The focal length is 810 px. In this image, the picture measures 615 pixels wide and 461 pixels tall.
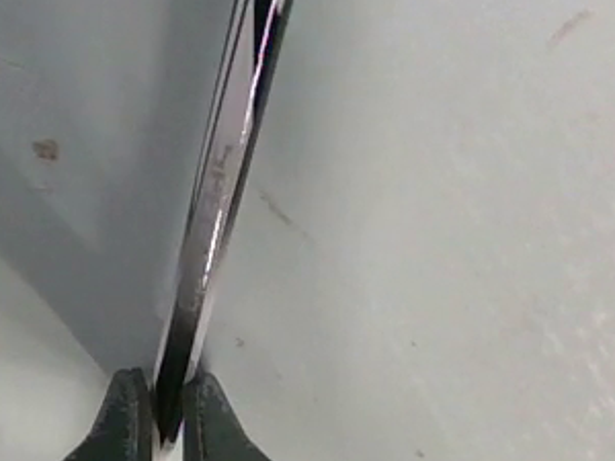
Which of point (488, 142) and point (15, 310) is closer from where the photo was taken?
point (488, 142)

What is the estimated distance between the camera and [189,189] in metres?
0.123

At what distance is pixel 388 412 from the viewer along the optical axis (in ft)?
0.478

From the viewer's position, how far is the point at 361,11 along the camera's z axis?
0.350 ft

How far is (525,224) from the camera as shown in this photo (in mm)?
122

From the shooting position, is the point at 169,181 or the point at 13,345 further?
the point at 13,345

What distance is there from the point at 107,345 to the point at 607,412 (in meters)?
0.088

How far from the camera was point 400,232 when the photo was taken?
124 mm

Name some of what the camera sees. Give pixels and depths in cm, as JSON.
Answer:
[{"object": "racket", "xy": [249, 50], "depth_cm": 10.8}]

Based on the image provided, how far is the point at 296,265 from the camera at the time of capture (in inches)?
5.08

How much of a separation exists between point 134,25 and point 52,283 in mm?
51

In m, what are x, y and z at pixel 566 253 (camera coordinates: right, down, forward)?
(0.037, 0.003, 0.124)

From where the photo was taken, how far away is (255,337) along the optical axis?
0.138 metres

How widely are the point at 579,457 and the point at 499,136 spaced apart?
6.7 centimetres

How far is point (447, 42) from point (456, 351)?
53 mm

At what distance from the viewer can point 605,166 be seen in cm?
11.6

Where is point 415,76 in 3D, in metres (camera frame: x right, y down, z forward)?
(0.013, -0.020, 0.110)
